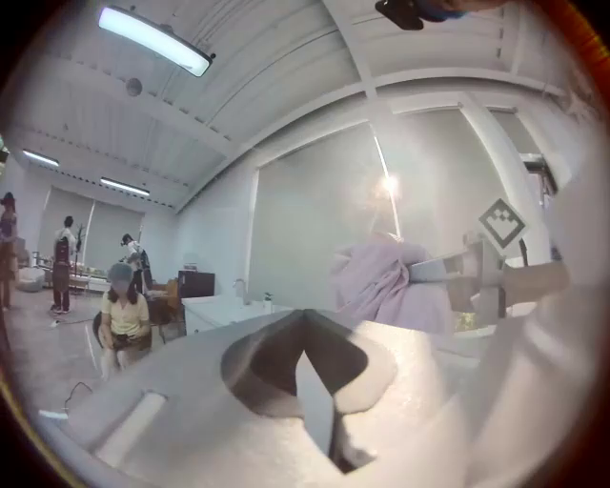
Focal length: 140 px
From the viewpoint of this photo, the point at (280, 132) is 61 inches away.
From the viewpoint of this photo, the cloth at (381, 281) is 7 inches away.
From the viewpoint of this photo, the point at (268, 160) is 69 inches away.
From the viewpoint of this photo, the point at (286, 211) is 58 inches away.
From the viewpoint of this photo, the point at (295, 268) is 51 inches away.
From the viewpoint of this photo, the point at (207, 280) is 64 inches away.
